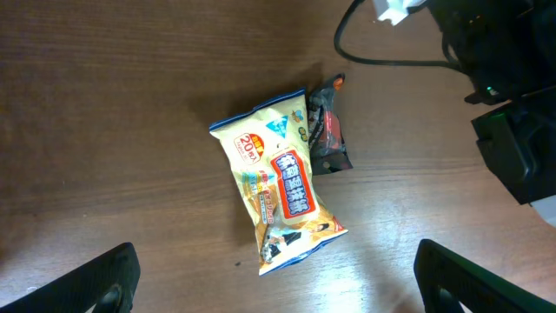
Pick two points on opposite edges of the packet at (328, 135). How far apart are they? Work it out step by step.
Actual size ~ 12.5 cm
Opposite edges: (324, 82), (332, 172)
Size in pixels = sqrt((332 - 324)**2 + (172 - 82)**2) = 90 px
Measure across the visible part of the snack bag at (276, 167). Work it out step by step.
Actual size ~ 20.9 cm
Opposite edges: (256, 107), (307, 256)
Size in pixels = sqrt((307 - 256)**2 + (256 - 107)**2) = 157 px
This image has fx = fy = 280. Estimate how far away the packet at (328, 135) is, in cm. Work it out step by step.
Depth = focal length * actual size / size in pixels = 280 * 12.5 / 90 = 38.9 cm
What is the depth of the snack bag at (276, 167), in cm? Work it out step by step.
Depth = focal length * actual size / size in pixels = 280 * 20.9 / 157 = 37.3 cm
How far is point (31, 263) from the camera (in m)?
0.336
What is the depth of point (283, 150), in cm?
36.7
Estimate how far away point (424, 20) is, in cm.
43.0
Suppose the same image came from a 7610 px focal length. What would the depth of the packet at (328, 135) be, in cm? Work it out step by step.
Depth = focal length * actual size / size in pixels = 7610 * 12.5 / 90 = 1056.9 cm
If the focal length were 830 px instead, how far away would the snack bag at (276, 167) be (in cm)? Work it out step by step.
Depth = focal length * actual size / size in pixels = 830 * 20.9 / 157 = 110.5 cm
